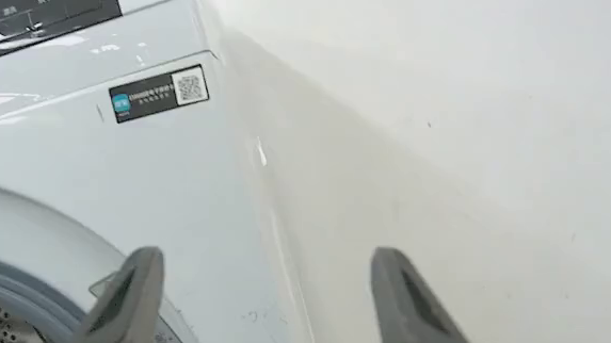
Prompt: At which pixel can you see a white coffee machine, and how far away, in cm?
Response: I can't find the white coffee machine in this picture.

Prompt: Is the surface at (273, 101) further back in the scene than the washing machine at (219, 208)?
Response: Yes.

